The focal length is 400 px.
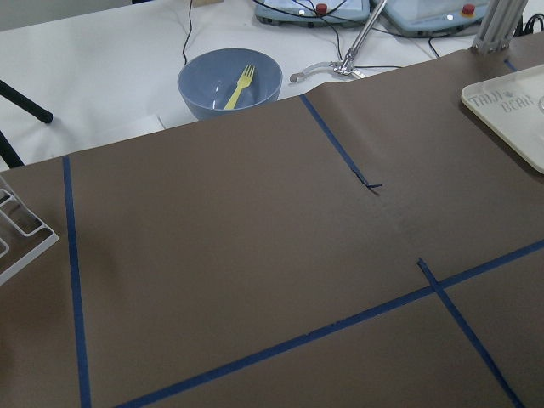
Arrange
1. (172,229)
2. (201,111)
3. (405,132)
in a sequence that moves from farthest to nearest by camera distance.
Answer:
(201,111) > (405,132) > (172,229)

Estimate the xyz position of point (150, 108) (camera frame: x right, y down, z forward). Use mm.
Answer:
(-255, -206, 831)

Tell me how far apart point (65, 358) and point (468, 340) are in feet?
1.424

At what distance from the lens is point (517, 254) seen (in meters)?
0.491

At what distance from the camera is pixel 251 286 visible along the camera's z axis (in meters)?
0.470

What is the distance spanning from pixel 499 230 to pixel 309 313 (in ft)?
0.902

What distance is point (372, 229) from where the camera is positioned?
0.515 metres

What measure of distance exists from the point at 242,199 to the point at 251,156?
82mm

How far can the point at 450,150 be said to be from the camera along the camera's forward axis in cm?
60.1

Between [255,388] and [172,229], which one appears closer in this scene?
[255,388]

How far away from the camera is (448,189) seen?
0.554 metres

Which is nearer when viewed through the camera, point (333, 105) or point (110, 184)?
point (110, 184)

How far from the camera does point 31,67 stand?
930 mm

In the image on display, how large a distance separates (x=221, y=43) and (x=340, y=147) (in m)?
0.532

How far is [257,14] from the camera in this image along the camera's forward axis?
1021 millimetres

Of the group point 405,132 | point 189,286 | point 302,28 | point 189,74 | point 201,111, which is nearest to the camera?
point 189,286

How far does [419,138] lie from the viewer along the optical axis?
24.30 inches

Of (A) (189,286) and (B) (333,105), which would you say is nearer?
(A) (189,286)

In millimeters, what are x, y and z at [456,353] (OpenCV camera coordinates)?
(195, 156, 419)

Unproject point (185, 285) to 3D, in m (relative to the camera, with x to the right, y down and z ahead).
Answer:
(-0.103, 0.094, 0.472)

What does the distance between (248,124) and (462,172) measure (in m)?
0.333

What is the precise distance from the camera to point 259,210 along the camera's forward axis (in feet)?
1.761

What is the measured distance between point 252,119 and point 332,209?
219 millimetres
